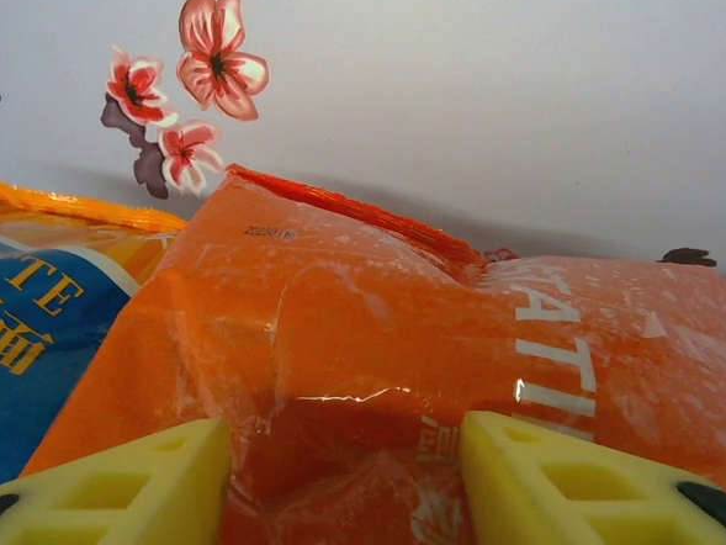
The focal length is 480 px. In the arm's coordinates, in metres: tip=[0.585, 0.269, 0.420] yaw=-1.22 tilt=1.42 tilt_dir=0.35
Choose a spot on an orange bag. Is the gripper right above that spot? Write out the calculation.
Orange bag: at (346, 323)
Where the gripper would land: (346, 463)
Gap right in the picture ≈ 0.000 m
Gap up in the picture ≈ 0.024 m
Picture right, in the arm's axes = (cos(yaw), sin(yaw)) = (cos(-1.22), sin(-1.22)) = (0.344, -0.939)
Picture up, in the arm's axes = (-sin(yaw), cos(yaw)) = (0.939, 0.344)
Move = gap right × picture right + gap up × picture up = 0.000 × (0.344, -0.939) + 0.024 × (0.939, 0.344) = (0.023, 0.008) m
New position = tip + move = (0.585, 0.269) + (0.023, 0.008) = (0.608, 0.277) m
Distance to move = √(0.023² + 0.008²) = 0.024 m
Lined up (within 0.02 m)? 0.024 ≥ 0.02, so no
